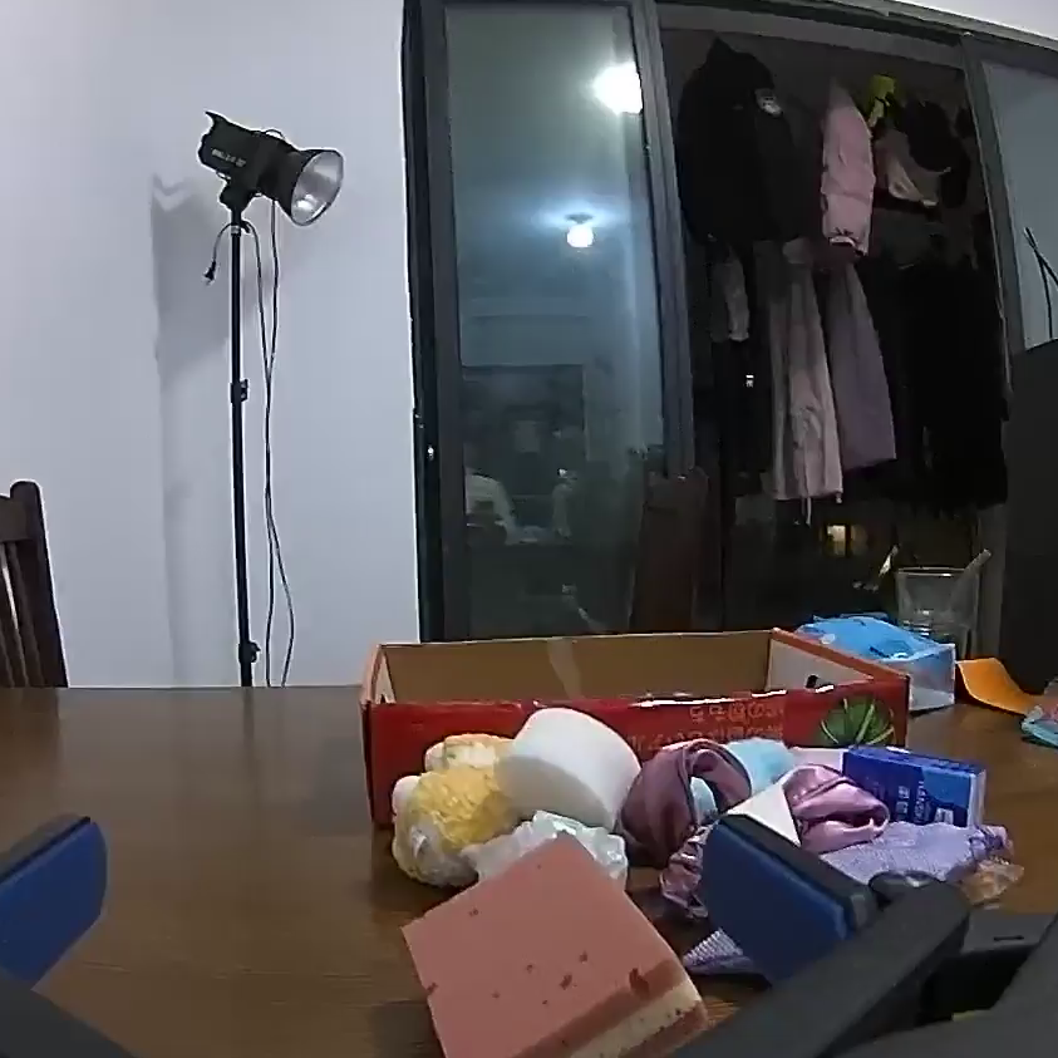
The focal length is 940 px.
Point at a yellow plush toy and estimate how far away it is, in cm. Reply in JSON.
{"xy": [456, 803], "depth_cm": 41.6}
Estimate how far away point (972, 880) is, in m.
0.35
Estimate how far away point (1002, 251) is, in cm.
214.8
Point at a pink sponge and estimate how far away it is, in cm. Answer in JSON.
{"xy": [556, 959], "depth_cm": 25.9}
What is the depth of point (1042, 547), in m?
0.73
